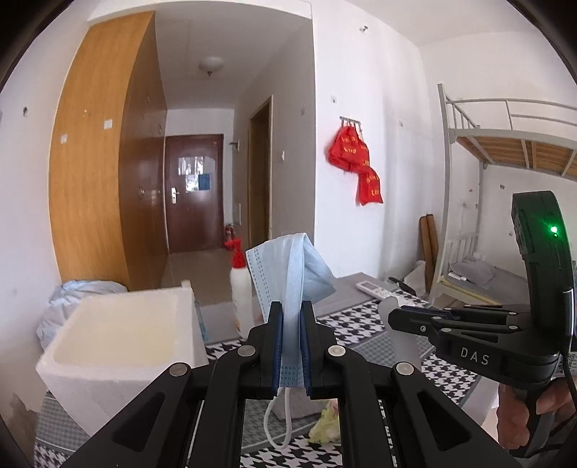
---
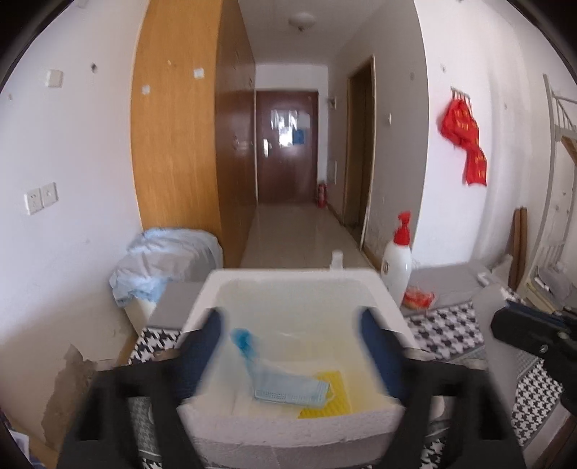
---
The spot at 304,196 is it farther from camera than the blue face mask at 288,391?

yes

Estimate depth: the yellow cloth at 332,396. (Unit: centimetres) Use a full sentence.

The z-distance from the camera to the yellow cloth at 332,396 is 22 cm.

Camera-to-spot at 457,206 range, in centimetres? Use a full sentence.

The z-distance from the camera to the spot at 457,206 is 123 cm.

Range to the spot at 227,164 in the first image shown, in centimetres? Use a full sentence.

In camera coordinates, the spot at 227,164 in the first image shown has a depth of 351 cm.

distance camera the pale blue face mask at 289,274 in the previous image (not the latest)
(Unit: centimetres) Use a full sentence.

The pale blue face mask at 289,274 in the previous image (not the latest) sits 12 cm from the camera.

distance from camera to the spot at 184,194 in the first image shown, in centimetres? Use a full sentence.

In camera coordinates, the spot at 184,194 in the first image shown has a depth of 332 cm.

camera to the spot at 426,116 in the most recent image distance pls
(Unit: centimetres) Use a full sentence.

From where the picture was taken, the spot at 426,116 in the most recent image is about 98 cm away.

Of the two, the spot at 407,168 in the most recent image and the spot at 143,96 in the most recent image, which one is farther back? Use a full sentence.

Of the spot at 407,168 in the most recent image and the spot at 143,96 in the most recent image, the one farther from the camera is the spot at 407,168 in the most recent image.

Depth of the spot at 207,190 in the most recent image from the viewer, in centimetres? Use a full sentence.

The distance between the lens and the spot at 207,190 in the most recent image is 121 cm.

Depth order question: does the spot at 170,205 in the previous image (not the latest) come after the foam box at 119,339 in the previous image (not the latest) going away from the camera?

yes

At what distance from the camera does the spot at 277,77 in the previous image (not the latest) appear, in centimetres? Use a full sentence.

The distance between the lens and the spot at 277,77 in the previous image (not the latest) is 170 cm.

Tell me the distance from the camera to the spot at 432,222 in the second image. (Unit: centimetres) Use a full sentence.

The camera sees the spot at 432,222 in the second image at a depth of 127 cm.

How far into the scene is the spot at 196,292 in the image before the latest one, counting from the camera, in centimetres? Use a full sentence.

The distance between the camera and the spot at 196,292 in the image before the latest one comes out to 217 cm.

